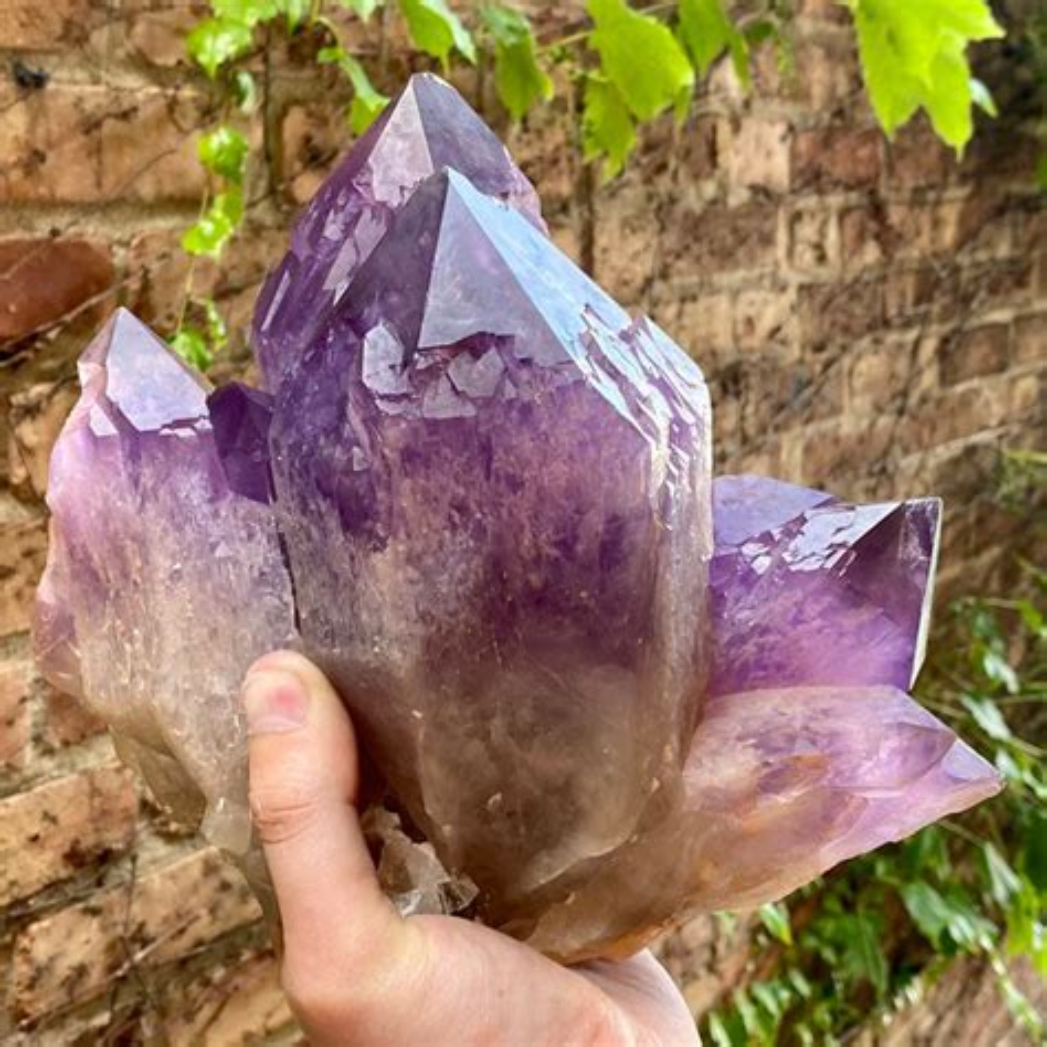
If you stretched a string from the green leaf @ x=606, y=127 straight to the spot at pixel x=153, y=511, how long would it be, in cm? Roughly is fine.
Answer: They're about 58 cm apart.
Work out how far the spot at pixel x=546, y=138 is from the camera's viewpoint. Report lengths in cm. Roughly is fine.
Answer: 120 cm.
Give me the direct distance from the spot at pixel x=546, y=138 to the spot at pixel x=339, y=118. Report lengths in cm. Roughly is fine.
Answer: Around 19 cm.
